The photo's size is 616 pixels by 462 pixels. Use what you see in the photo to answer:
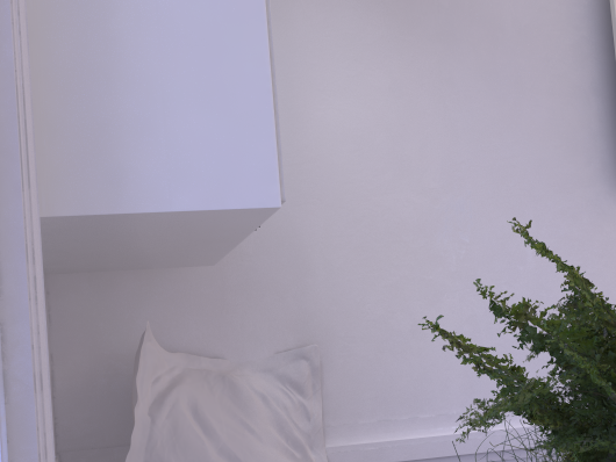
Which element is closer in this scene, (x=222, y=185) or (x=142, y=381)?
(x=222, y=185)

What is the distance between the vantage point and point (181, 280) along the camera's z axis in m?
2.54

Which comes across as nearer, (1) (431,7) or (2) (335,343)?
(2) (335,343)

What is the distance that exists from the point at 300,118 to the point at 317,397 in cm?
71

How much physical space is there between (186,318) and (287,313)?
25 cm

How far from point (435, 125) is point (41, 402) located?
63.7 inches

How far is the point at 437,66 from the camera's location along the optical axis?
2772mm

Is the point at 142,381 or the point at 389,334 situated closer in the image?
the point at 142,381

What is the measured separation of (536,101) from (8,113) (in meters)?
1.78

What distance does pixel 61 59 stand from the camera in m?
1.61

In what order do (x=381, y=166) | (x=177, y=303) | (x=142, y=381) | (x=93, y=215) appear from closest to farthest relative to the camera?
(x=93, y=215)
(x=142, y=381)
(x=177, y=303)
(x=381, y=166)

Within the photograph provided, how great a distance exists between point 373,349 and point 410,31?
33.6 inches

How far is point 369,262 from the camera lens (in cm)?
265

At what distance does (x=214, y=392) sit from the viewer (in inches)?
94.9

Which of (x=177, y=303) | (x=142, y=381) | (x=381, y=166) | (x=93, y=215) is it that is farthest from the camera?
(x=381, y=166)

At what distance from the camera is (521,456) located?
8.71ft

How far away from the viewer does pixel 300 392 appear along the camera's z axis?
8.33ft

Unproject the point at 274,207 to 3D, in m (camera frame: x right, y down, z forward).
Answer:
(-0.05, -0.04, 1.64)

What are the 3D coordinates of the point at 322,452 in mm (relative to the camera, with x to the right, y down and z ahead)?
(36, 549, 2527)

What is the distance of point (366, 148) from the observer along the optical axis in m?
2.70

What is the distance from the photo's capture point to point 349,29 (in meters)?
2.73

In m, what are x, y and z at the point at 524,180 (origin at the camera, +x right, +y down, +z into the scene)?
(0.59, -0.14, 2.78)

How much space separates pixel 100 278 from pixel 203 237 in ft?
2.15
